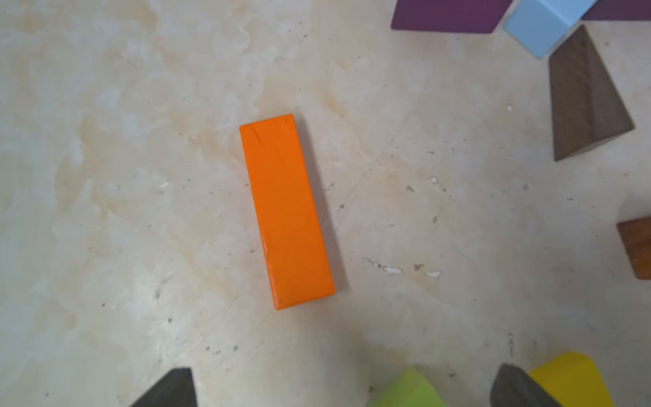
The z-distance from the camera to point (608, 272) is 6.7 in.
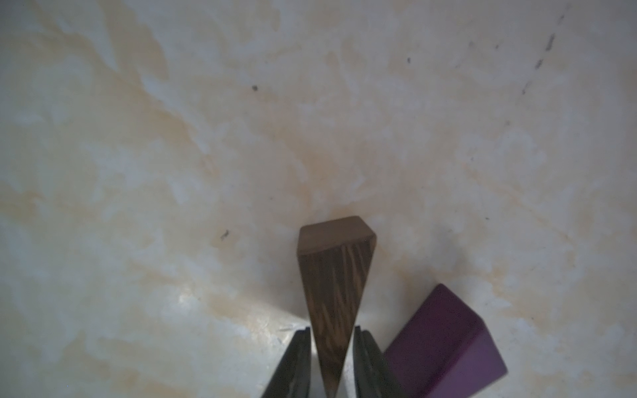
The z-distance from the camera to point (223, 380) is 4.1 in.
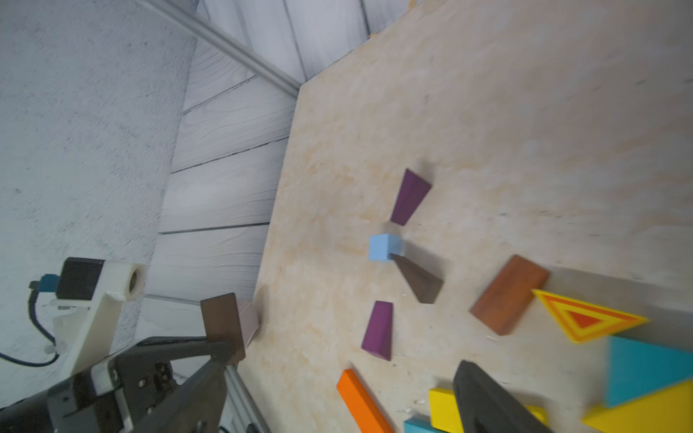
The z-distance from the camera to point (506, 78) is 9.9 in.
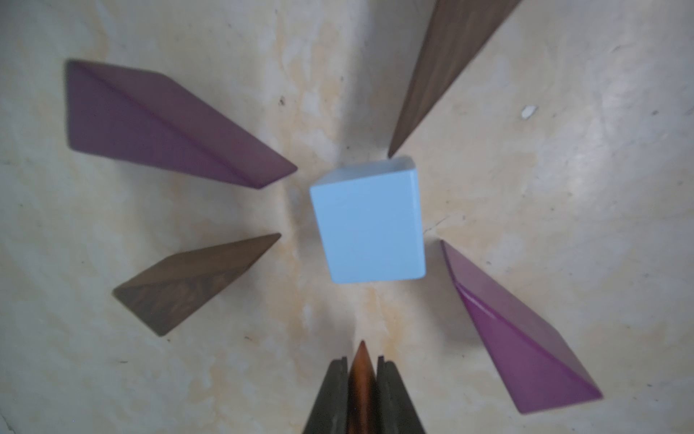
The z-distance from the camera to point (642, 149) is 2.9 in.
